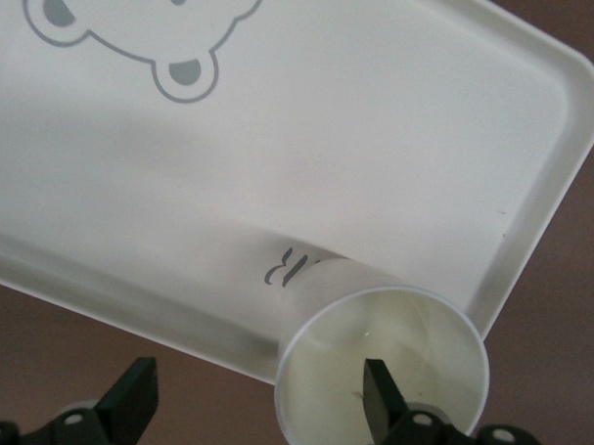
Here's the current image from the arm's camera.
sideways move needed to align with the tray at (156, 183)?
To line the gripper up with the tray, it needs to move 5.5 centimetres left.
Is the white cup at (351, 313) to the gripper's left or to its right?
To reach the white cup, the hand has to go right.
In the approach direction, what's the distance between the fingertips and the white cup?
Projected onto the approach axis, the distance from the fingertips to the white cup comes to 4.8 centimetres.
The tray: how far in front of the fingers, along the direction the hand points?
The axial distance from the jaws to the tray is 3.6 centimetres.
